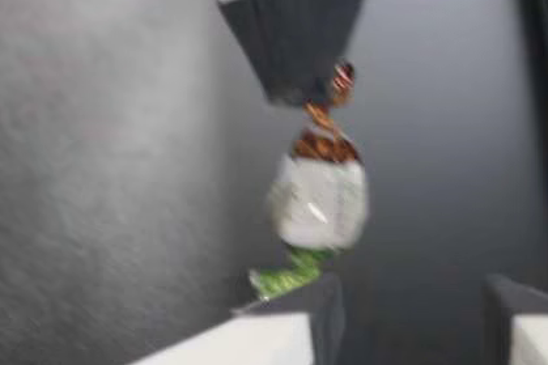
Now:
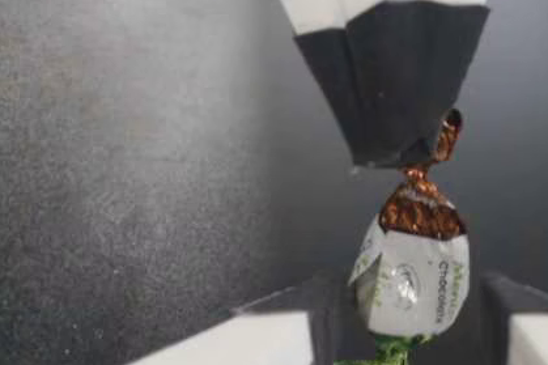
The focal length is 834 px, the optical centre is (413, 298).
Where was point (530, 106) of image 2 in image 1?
[474, 120]
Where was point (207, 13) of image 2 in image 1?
[169, 24]
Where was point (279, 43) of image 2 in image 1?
[237, 54]
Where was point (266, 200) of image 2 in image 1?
[223, 195]
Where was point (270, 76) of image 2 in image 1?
[228, 83]
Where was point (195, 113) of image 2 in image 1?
[157, 113]
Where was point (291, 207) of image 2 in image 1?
[246, 202]
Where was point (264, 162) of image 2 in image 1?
[222, 161]
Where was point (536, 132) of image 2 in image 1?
[481, 144]
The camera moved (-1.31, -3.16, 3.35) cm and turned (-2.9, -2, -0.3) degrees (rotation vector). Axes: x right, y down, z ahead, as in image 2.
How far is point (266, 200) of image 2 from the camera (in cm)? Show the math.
Same point in image 1: (223, 195)
Lens distortion: small
Corrected for the turn = (223, 195) rotated by (2.9, 2, 0.3) degrees = (253, 152)
Parallax in y = 152 − 200 = -48 px
Pixels from centre = 152 − 298 = -146 px
Depth = (focal length × move down − pixels from centre × move ahead) / parallax = (834 × (-3.16) − (-146) × 3.35) / (-48) = (-2635.44 − (-489.1)) / (-48) = -2146.34 / (-48) = 44.7 cm
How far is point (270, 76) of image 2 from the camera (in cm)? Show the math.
Same point in image 1: (228, 83)
Lens distortion: small
Corrected for the turn = (228, 83) rotated by (2.9, 2, 0.3) degrees = (257, 38)
Parallax in y = 38 − 76 = -38 px
Pixels from centre = 38 − 298 = -260 px
Depth = (focal length × move down − pixels from centre × move ahead) / parallax = (834 × (-3.16) − (-260) × 3.35) / (-38) = (-2635.44 − (-871)) / (-38) = -1764.44 / (-38) = 46.4 cm
